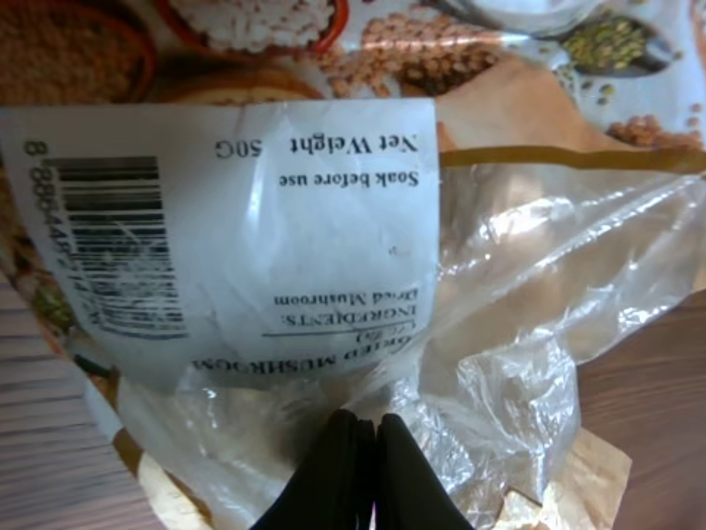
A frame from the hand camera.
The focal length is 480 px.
Compute the depth of point (631, 493) in camera coordinates.
Answer: About 269 mm
How far do you reckon point (9, 289) is from point (343, 411)?
Answer: About 61 mm
Depth-wise, which is further back, point (336, 412) or point (30, 125)?
Answer: Point (336, 412)
How far away does point (65, 337) sit from the point where this was shot?
Answer: About 85 mm
Estimate how far from the lens point (665, 490) is.
Answer: About 297 mm
Depth estimate for point (343, 411), please.
Answer: About 90 mm
